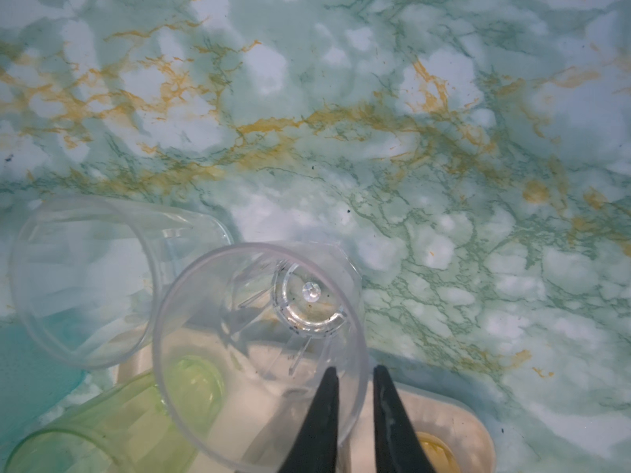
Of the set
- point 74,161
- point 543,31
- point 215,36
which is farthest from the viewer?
point 74,161

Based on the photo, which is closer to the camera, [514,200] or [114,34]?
[514,200]

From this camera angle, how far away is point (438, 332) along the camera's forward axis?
171 millimetres

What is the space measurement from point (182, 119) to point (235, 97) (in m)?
0.042

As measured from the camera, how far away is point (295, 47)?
0.177 metres

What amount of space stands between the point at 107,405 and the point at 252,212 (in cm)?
12.3

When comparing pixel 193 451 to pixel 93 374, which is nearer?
pixel 193 451

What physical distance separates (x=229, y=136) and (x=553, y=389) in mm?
271

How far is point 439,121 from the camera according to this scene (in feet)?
0.520

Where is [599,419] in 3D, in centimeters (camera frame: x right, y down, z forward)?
(18.5, 11.4, 15.1)

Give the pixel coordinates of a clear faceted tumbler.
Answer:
(257, 328)

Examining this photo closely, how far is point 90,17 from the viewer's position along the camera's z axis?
212 mm

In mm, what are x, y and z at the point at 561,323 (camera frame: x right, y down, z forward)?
(158, 53, 151)

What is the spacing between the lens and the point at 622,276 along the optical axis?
0.458ft

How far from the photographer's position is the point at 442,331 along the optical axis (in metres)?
0.171

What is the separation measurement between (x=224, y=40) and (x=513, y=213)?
0.723 ft

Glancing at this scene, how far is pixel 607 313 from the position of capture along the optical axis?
0.144 m

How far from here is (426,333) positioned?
0.173m
